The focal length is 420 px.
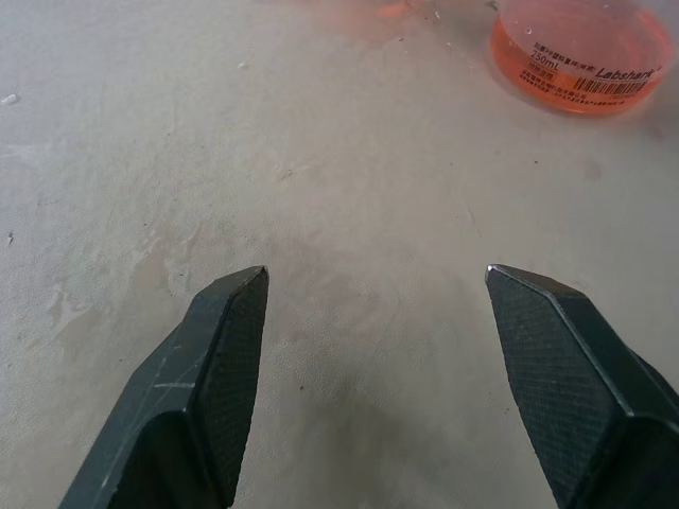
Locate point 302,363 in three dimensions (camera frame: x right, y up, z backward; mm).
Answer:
(-9, -29, -111)

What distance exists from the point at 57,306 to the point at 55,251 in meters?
0.019

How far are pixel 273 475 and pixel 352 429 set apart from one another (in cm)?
2.2

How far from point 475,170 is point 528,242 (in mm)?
33

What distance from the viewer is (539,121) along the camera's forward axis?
165 millimetres

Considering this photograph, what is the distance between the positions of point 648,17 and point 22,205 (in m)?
0.241

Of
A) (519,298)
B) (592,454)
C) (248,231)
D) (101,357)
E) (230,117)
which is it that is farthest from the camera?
(230,117)

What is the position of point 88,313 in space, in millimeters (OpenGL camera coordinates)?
(-70, -16, -116)

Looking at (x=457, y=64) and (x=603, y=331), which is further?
(x=457, y=64)

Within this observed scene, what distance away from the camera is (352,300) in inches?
4.79

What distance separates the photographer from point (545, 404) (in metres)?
0.074

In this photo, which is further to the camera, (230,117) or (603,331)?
(230,117)

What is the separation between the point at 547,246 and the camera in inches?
5.27

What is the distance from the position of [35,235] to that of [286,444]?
10.0cm

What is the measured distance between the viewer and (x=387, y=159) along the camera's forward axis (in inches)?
5.93

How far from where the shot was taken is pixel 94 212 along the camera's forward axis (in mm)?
133

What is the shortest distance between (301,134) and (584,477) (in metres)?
0.131

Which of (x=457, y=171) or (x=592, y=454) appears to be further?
(x=457, y=171)

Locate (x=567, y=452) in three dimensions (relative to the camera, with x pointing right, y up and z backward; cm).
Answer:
(3.7, -3.2, -6.7)

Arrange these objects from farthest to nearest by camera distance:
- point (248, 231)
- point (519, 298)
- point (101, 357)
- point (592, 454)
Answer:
point (248, 231)
point (101, 357)
point (519, 298)
point (592, 454)

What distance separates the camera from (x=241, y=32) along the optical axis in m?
0.183

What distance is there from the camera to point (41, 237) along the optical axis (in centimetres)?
12.8

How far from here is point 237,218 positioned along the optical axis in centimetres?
13.4
